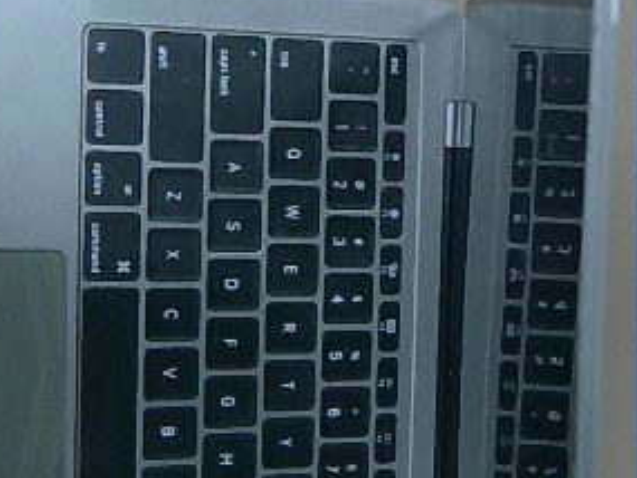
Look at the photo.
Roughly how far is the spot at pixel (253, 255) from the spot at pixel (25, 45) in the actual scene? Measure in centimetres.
9.7

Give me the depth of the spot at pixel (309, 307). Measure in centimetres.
35.2

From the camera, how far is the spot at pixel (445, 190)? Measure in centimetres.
35.2

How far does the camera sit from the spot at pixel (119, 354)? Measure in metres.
0.348

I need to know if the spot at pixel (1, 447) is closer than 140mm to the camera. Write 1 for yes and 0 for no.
0

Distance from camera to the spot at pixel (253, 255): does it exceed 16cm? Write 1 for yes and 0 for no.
1

